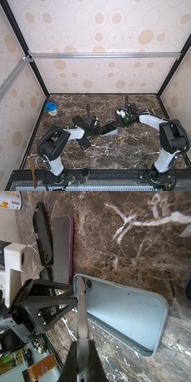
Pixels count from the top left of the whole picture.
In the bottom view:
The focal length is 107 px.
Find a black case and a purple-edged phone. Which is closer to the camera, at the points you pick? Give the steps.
Black case: at (43, 235), depth ≈ 30.1 cm
Purple-edged phone: at (63, 247), depth ≈ 22.1 cm
Comparison: 22.1 < 30.1
Closer to the camera: purple-edged phone
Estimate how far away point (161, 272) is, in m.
0.11
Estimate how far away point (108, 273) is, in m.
0.16
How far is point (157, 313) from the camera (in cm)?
11.5
